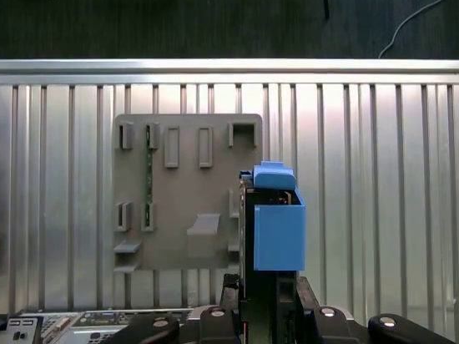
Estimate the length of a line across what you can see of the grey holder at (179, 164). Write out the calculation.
Physical size ≈ 21.4 cm
Edge pixels: (187, 114), (187, 268)
Size in the image = 268 - 114 = 154 px
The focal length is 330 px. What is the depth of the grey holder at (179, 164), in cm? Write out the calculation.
Distance from the camera = focal length * physical size / size in the image = 330 * 21.4 / 154 = 45.9 cm
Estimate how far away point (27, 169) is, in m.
0.457
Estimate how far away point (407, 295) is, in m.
0.475
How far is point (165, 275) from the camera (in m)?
0.461
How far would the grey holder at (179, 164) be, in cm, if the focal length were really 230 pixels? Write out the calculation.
Distance from the camera = focal length * physical size / size in the image = 230 * 21.4 / 154 = 32.0 cm
